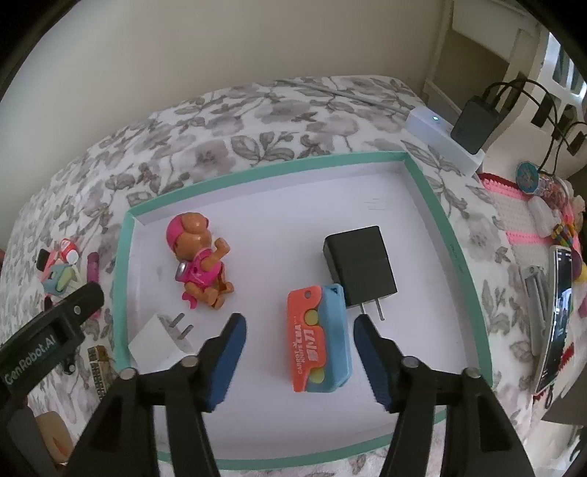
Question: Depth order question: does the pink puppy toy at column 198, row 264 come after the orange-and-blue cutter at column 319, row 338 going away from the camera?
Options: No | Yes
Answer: Yes

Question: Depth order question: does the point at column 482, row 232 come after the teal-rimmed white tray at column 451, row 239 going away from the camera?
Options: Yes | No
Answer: Yes

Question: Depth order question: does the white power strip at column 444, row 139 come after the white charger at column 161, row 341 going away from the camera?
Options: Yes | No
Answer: Yes

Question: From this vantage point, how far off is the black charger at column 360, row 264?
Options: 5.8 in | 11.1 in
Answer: 5.8 in

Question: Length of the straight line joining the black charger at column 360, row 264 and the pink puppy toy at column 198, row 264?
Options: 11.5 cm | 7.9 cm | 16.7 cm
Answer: 11.5 cm

